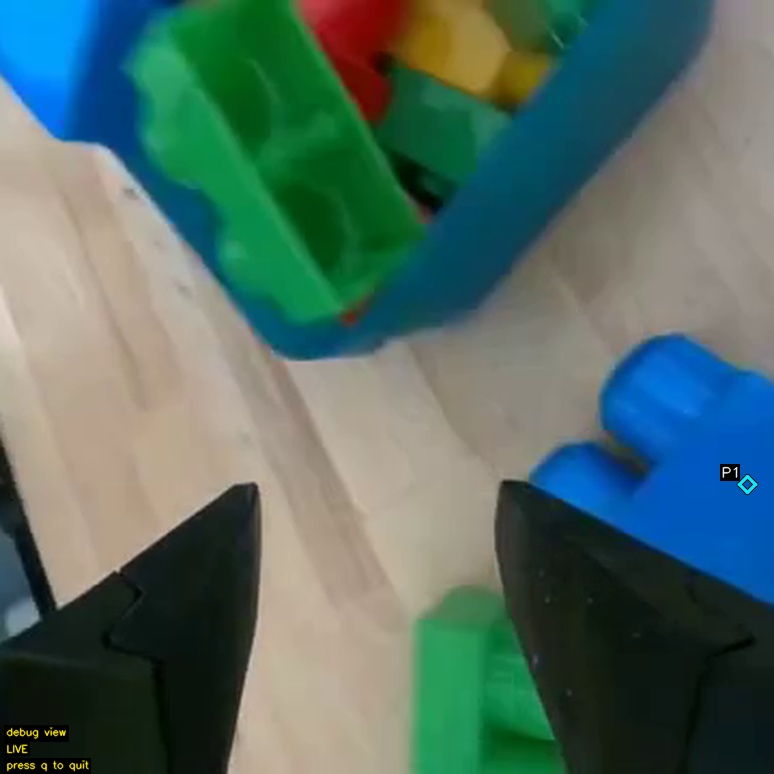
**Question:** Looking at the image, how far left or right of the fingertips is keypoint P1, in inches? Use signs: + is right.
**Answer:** +2.9

